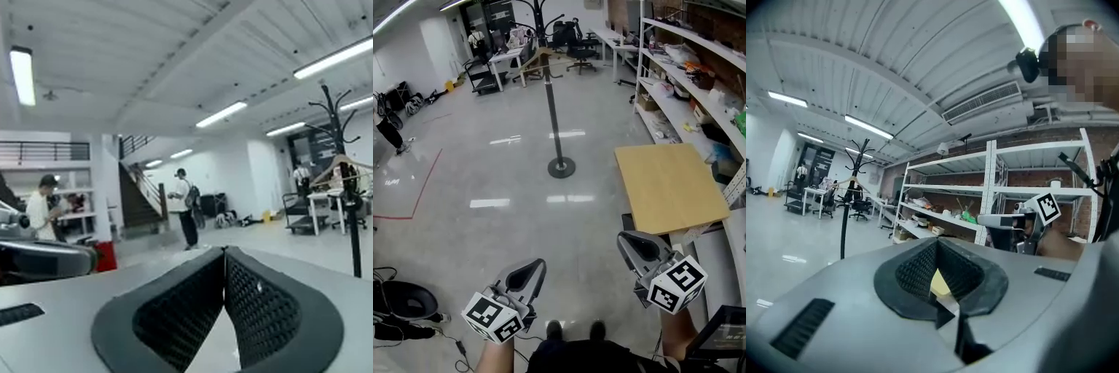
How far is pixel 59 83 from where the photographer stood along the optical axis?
2.637 metres

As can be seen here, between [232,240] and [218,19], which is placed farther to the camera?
[232,240]

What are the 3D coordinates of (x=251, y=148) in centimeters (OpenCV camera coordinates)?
(176.4, -100.5, 537.4)

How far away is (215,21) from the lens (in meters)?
1.629

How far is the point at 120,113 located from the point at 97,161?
1093 millimetres

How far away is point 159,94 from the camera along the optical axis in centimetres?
342.1

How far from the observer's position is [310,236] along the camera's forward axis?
11.252 ft

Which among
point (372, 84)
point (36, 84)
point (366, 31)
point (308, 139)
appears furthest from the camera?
point (308, 139)

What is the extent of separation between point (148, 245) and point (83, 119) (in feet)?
10.301

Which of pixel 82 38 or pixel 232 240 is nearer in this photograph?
pixel 82 38

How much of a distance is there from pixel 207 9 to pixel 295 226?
3.766 metres

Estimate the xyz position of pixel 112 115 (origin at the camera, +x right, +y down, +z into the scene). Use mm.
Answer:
(-1571, -1425, 4061)

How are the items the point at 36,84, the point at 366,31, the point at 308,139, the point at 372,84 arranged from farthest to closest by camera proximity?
1. the point at 308,139
2. the point at 372,84
3. the point at 36,84
4. the point at 366,31

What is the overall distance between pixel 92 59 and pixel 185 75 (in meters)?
1.354

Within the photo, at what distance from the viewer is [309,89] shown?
3493 millimetres

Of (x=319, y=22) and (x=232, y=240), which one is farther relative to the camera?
(x=232, y=240)

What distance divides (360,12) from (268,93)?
85.17 inches

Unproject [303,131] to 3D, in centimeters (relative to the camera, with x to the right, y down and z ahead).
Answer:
(332.6, -152.1, 515.2)

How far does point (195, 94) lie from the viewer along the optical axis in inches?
138.45

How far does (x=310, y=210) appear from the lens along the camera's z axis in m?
3.376

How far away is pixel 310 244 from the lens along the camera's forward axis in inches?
119.86

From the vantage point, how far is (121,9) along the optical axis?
1500mm

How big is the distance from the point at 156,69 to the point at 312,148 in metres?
4.763
